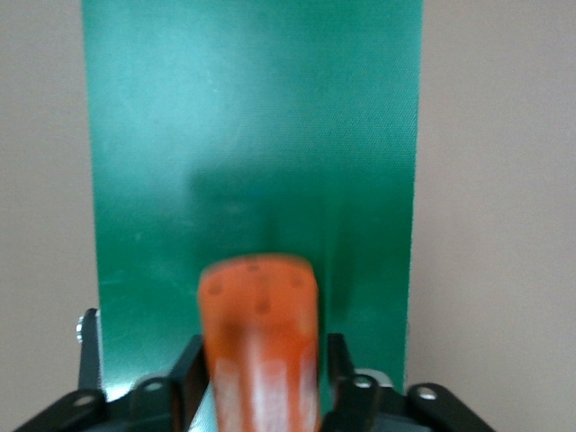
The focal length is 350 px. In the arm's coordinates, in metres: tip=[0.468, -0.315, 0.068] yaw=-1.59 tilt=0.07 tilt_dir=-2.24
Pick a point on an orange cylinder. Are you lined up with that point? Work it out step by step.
Orange cylinder: pixel (259, 341)
Spot straight below the gripper: (268, 351)
Gap right in the picture: about -0.002 m
Gap up in the picture: about 0.025 m
Picture right, in the arm's axes = (cos(yaw), sin(yaw)) = (cos(-1.59), sin(-1.59)) = (-0.019, -1.000)
Picture up, in the arm's axes = (-sin(yaw), cos(yaw)) = (1.000, -0.019)
Move = gap right * picture right + gap up * picture up = -0.002 * (-0.019, -1.000) + 0.025 * (1.000, -0.019) = (0.025, 0.002) m
Goal = tip + move = (0.468, -0.315) + (0.025, 0.002) = (0.493, -0.313) m
Length of the move = sqrt(0.025^2 + 0.002^2) = 0.025 m
Lined up (within 0.02 m)? 0.025 >= 0.02, so no
